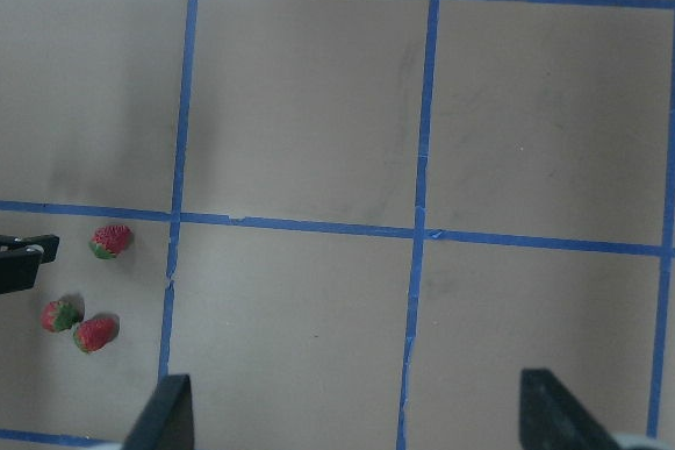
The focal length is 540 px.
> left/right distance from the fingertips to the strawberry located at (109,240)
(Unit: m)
Left: 0.211 metres
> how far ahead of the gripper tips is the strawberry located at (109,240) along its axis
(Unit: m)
0.357 metres
